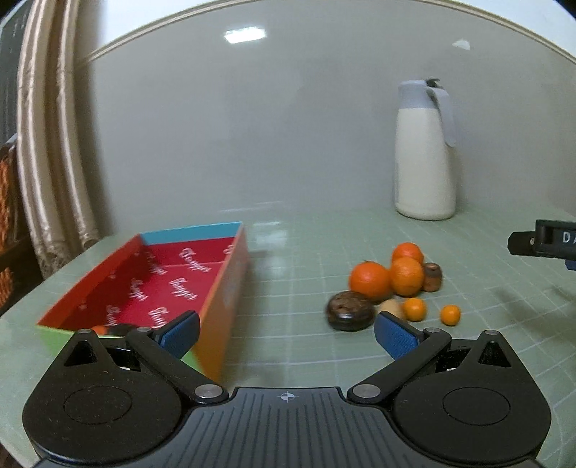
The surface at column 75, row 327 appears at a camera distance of 19.9 centimeters.
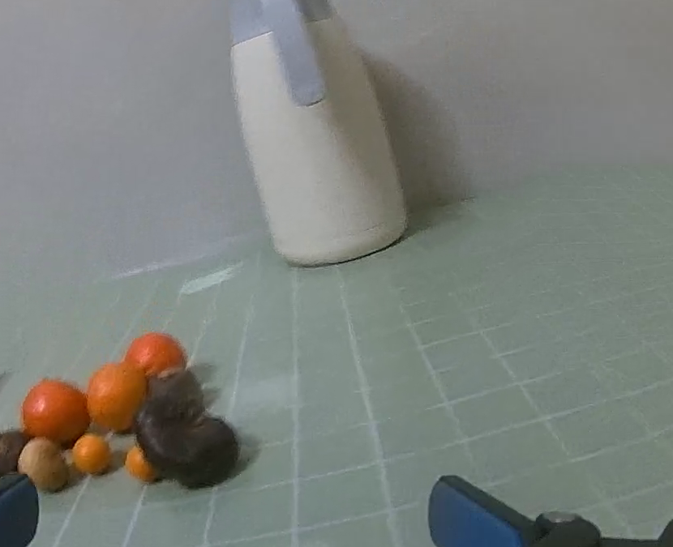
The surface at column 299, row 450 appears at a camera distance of 26.5 centimeters.
